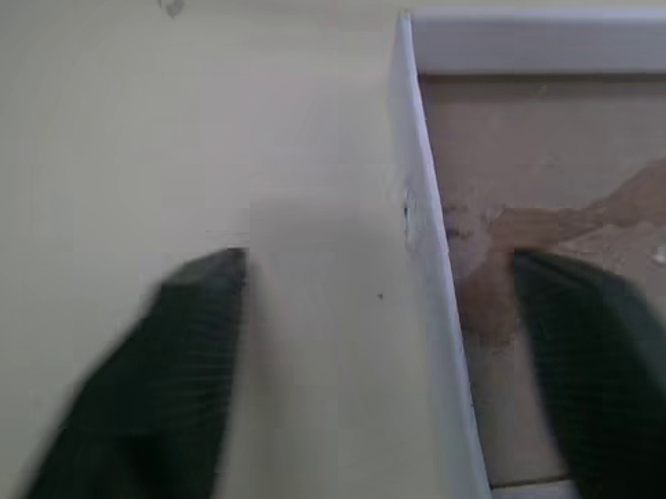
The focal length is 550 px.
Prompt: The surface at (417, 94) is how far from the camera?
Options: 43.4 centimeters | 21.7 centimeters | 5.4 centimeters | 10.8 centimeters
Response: 10.8 centimeters

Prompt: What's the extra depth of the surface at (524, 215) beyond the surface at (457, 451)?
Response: 2.6 centimeters

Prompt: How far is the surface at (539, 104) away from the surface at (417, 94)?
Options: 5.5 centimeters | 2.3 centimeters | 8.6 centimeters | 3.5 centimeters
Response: 3.5 centimeters

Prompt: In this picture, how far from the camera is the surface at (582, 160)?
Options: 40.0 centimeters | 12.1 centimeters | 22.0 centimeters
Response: 12.1 centimeters

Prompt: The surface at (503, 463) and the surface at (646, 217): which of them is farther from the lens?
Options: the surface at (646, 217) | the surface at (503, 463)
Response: the surface at (646, 217)

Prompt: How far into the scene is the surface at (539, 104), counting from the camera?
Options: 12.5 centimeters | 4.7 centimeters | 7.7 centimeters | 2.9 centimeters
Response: 12.5 centimeters

